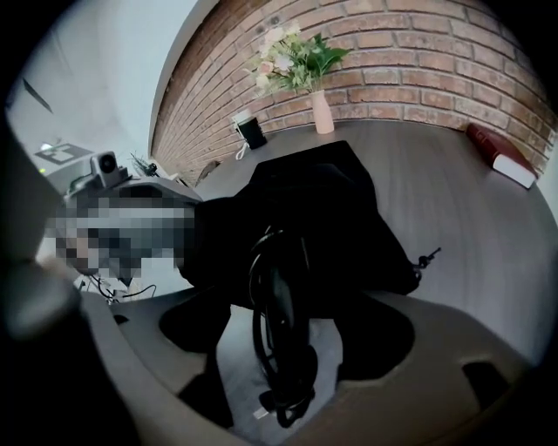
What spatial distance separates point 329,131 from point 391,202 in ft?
1.10

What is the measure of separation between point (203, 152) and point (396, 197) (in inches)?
57.83

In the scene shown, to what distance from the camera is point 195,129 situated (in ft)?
2.89

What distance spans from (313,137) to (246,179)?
25.5cm

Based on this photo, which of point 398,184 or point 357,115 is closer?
point 398,184

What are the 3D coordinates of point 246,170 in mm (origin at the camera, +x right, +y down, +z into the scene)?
(-105, -152, 393)

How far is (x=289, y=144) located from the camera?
0.40 metres

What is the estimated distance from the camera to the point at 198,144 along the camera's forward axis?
3.429 feet

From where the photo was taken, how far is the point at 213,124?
751mm

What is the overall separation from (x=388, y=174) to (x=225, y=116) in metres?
0.89

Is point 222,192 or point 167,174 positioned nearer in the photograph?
point 222,192

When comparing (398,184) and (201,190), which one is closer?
(398,184)

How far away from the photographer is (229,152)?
0.92m

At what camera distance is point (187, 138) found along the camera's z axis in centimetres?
106.1

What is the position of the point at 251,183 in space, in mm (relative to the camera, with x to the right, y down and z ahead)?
(-62, -78, 282)

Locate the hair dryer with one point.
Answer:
(279, 322)

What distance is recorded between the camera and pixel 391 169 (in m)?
0.18

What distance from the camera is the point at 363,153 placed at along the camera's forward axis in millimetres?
236
